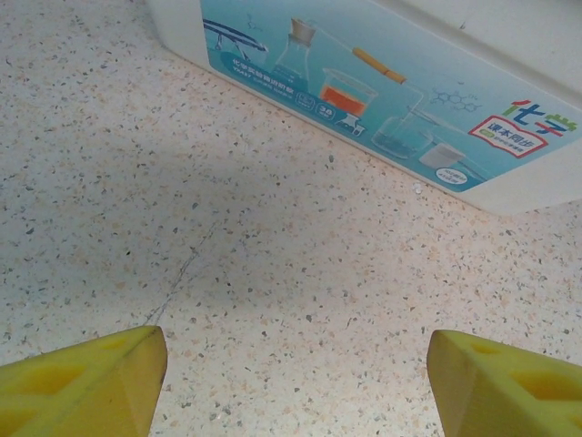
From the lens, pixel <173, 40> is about 22.0 centimetres away.
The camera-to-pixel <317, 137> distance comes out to 24.3 centimetres.
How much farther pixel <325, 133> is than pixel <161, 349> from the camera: 15.4 centimetres.
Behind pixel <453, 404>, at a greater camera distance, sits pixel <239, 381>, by 11.6 centimetres.
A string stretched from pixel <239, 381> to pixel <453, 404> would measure 14.2 centimetres.
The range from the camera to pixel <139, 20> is 24.4 centimetres.
